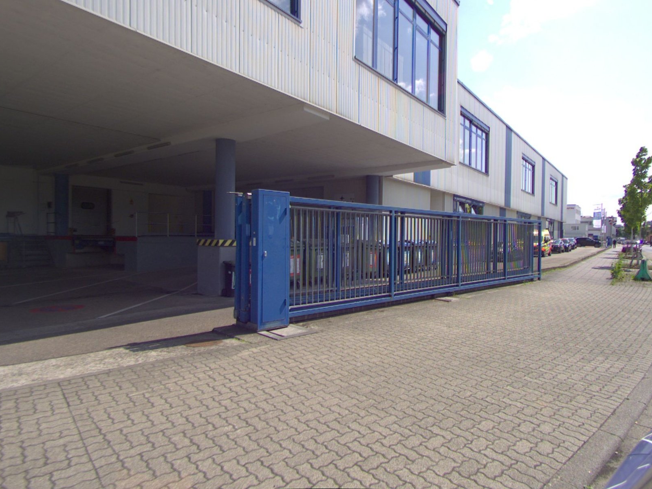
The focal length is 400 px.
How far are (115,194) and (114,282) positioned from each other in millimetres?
10466

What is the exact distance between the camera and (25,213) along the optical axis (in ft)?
63.0

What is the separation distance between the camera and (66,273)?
1606 centimetres

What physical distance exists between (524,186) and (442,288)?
33499 millimetres

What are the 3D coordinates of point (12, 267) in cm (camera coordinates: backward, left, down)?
(-1762, 1354, 94)

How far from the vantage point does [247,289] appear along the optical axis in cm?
630

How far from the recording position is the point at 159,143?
1281 centimetres

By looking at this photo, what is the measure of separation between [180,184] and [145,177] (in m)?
2.97

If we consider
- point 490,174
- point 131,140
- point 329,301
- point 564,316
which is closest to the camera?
point 329,301

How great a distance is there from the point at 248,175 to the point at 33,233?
10.5 meters

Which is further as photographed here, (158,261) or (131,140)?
(158,261)

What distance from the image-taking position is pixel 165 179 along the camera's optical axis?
21705 mm

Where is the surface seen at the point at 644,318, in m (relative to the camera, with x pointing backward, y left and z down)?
(-7.82, -6.19, 1.39)

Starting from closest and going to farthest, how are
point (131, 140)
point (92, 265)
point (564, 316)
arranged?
point (564, 316) < point (131, 140) < point (92, 265)

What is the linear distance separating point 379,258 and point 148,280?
950 centimetres

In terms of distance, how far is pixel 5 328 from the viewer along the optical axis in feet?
22.7

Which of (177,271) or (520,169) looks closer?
(177,271)

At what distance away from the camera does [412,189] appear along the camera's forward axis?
20032mm

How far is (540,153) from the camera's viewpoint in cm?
4356

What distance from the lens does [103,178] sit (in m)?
21.8

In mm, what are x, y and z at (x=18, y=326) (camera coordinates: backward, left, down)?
(-7024, 5287, 1357)

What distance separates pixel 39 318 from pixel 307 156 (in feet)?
32.5

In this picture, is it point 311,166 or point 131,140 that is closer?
point 131,140
